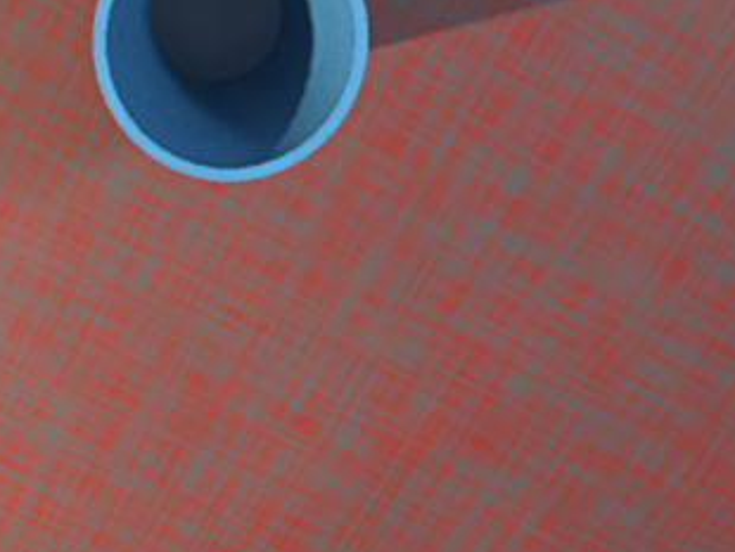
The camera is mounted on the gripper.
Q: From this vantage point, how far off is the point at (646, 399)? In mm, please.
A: 449 millimeters.
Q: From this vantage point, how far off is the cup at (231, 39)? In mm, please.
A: 384 millimeters.
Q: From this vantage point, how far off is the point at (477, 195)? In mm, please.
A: 416 millimeters.
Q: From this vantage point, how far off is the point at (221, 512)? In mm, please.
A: 436 millimeters.
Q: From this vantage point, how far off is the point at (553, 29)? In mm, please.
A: 405 millimeters.
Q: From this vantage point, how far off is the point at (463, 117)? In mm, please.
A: 408 millimeters.
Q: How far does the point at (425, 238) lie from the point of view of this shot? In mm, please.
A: 418 millimeters.
